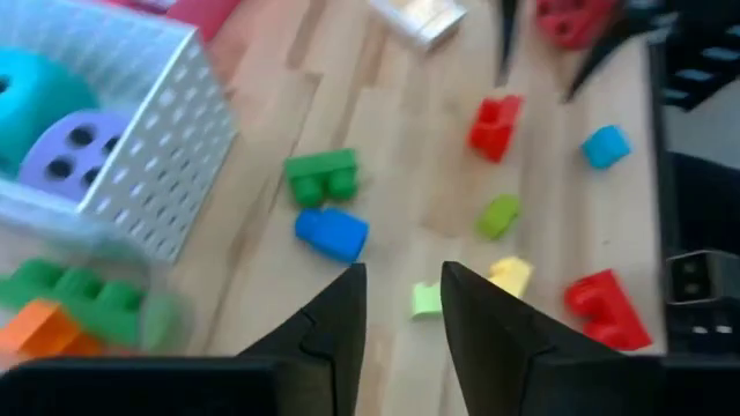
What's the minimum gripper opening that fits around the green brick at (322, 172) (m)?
approximately 0.057 m

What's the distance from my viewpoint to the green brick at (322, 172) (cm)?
approximately 32.3 cm

